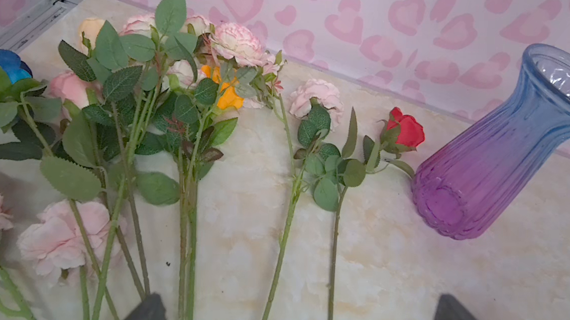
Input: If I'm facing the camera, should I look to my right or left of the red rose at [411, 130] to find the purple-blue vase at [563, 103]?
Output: Left
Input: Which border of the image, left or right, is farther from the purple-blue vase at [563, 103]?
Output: Left
